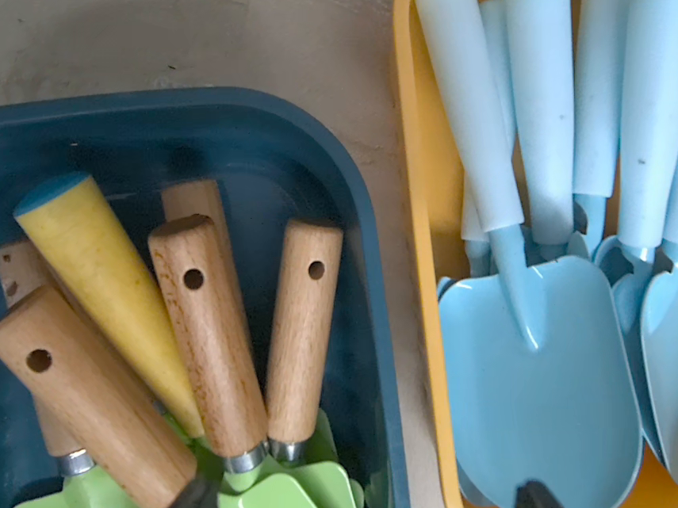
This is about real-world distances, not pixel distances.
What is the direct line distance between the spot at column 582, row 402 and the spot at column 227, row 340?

12.4cm

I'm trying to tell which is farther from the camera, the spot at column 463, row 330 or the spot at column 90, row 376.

The spot at column 463, row 330

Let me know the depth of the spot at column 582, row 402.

18.7cm

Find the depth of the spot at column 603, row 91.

20.2cm

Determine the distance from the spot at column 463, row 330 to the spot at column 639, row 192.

8.8cm

